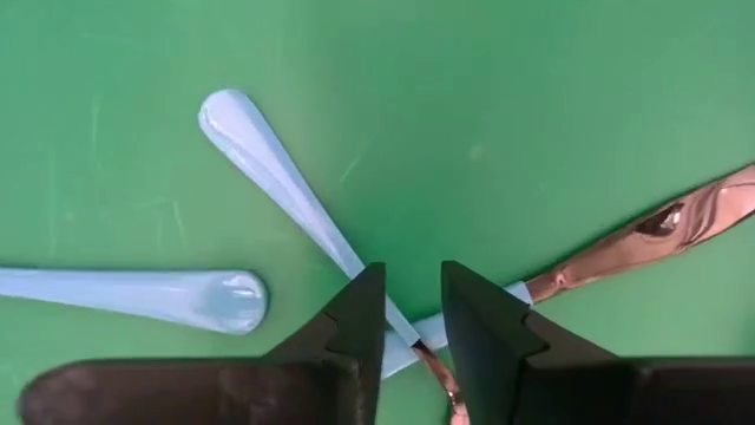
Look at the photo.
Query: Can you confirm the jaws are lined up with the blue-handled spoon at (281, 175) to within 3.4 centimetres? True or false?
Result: False.
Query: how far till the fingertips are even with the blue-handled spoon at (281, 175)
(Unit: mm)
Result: 35
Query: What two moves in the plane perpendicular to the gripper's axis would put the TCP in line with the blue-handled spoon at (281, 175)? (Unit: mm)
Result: left 45 / up 23
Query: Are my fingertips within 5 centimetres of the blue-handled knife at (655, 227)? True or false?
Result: False.
